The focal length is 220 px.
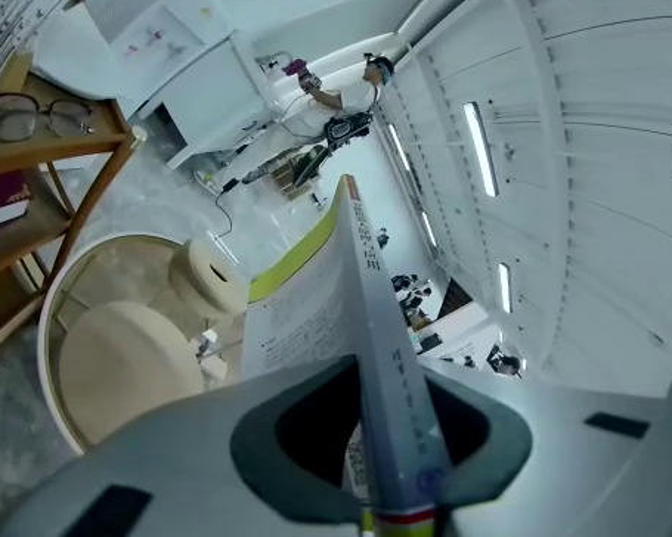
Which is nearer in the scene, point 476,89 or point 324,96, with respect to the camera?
point 324,96

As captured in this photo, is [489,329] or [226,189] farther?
[489,329]

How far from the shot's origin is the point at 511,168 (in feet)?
6.923

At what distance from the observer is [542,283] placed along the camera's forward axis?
8.291 ft

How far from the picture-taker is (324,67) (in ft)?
7.959

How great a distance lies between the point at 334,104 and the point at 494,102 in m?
1.992

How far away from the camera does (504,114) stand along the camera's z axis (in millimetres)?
1714

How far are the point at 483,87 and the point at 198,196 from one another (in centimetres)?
315.8

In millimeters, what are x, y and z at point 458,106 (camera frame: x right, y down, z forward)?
(1721, -2349, 2402)

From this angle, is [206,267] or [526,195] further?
[526,195]

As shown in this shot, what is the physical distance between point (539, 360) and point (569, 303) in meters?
2.070

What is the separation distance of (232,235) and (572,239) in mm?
3441

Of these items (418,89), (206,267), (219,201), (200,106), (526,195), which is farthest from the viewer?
(418,89)

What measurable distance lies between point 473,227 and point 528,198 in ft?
5.545

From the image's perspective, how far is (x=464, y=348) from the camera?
463.2 cm

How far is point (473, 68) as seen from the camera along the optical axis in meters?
1.689

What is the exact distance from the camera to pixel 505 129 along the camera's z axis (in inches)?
72.34

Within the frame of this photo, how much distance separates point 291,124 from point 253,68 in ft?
2.003

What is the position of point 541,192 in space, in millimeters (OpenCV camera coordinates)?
(2358, -844, 1817)

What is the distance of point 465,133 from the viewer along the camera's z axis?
8.641 ft

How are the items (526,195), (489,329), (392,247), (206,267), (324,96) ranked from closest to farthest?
1. (206,267)
2. (324,96)
3. (526,195)
4. (489,329)
5. (392,247)

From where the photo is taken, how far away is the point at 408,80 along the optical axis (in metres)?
3.185

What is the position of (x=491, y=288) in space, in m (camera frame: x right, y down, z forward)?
(3.640, 0.557, 4.508)
